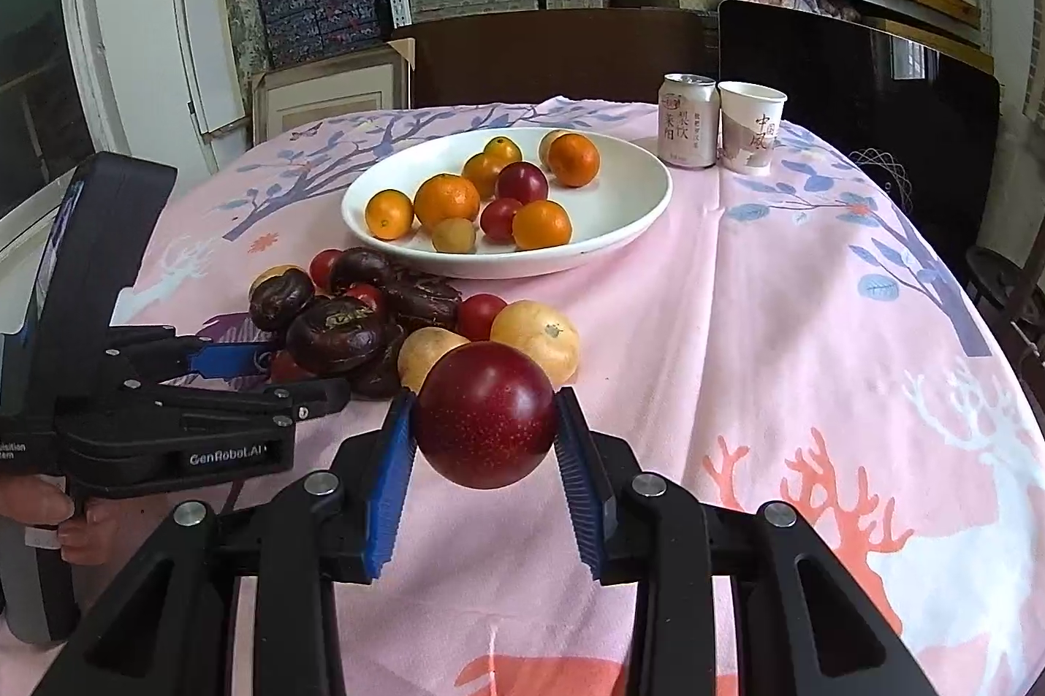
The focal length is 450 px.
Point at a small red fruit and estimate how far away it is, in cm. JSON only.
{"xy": [484, 412], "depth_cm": 10.3}
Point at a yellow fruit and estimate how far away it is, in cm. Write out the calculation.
Position in the image: (529, 327)
Endpoints: (503, 309), (577, 365)
Apparent span = √((577 − 503)² + (365 − 309)²) = 93 px
Physical span ≈ 4.2 cm
Depth = focal length × physical span / apparent span = 450 × 4.2 / 93 = 20.3 cm
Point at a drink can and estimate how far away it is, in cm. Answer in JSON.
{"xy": [688, 99], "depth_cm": 37.4}
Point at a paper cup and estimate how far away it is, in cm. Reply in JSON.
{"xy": [753, 109], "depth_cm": 34.4}
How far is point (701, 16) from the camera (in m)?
0.92
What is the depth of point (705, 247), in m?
0.29
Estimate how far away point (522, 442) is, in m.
0.10
